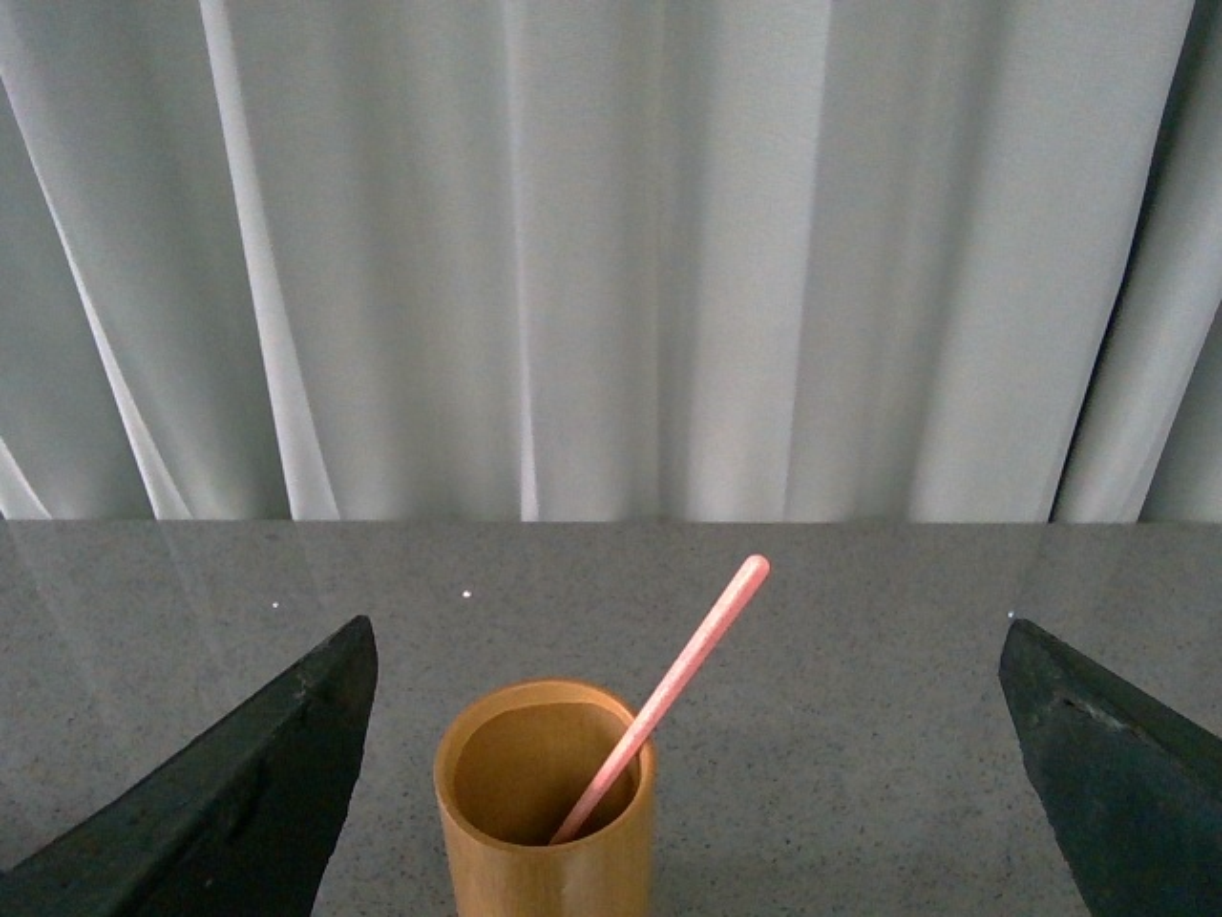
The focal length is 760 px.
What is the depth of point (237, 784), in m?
0.069
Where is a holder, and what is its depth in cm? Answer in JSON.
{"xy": [545, 810], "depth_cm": 33.2}
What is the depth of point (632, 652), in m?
0.525
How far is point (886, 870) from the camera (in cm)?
38.6
